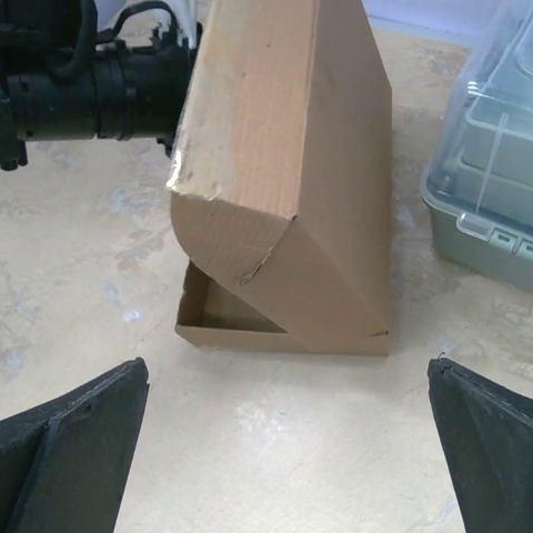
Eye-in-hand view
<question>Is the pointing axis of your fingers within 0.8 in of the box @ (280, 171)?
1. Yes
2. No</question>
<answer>1</answer>
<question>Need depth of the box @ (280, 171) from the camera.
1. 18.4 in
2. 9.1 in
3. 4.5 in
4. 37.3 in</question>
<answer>2</answer>
